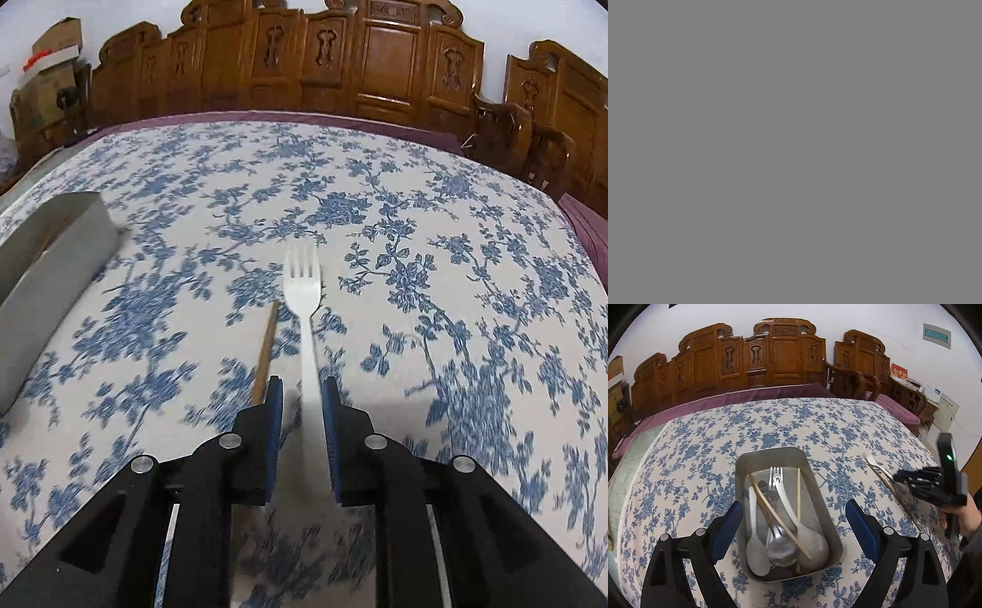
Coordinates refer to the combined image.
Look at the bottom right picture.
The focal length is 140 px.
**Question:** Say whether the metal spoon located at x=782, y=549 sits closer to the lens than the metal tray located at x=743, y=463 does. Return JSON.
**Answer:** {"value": true}

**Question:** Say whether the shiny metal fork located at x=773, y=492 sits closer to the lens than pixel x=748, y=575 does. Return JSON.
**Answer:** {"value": false}

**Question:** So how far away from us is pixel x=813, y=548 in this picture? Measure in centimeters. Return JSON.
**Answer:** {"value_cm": 16.8}

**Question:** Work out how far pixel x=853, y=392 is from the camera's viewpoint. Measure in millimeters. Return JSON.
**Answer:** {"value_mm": 734}

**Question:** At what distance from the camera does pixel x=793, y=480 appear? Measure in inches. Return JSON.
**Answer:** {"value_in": 10.8}

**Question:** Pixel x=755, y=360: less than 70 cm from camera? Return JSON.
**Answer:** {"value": false}

